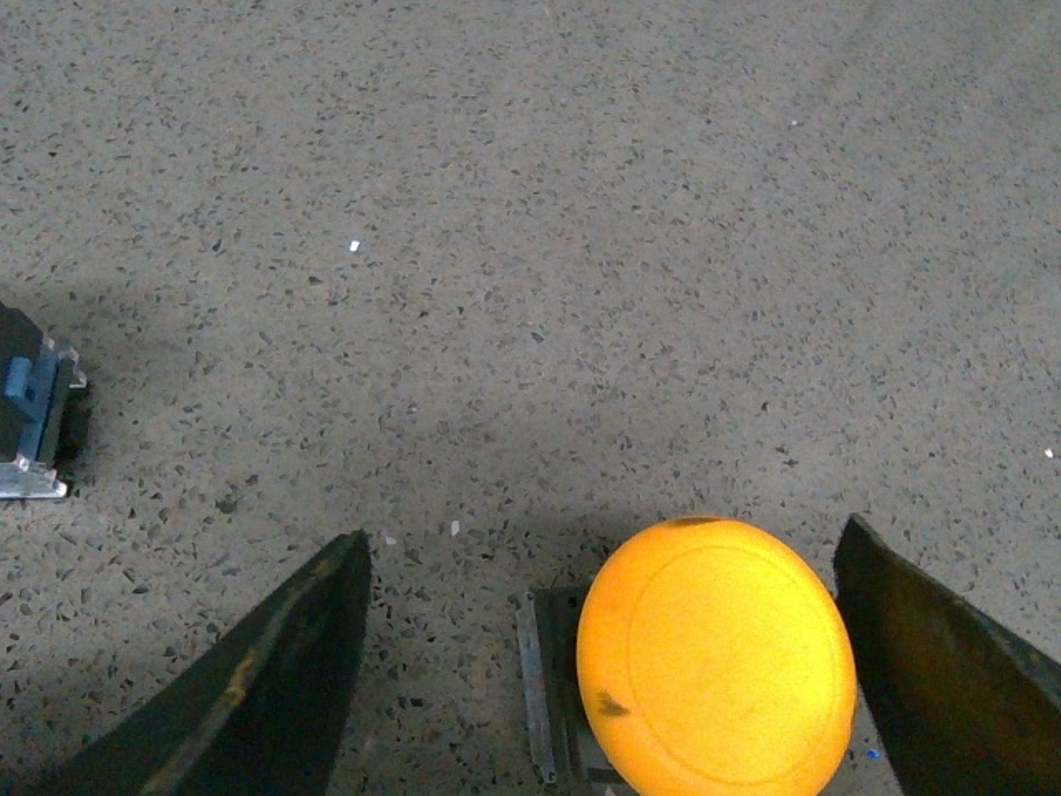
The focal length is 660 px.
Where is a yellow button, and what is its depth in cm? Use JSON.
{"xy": [717, 660], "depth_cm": 8.1}
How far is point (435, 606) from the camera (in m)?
0.152
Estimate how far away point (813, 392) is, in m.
0.201
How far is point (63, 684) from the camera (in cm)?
13.0
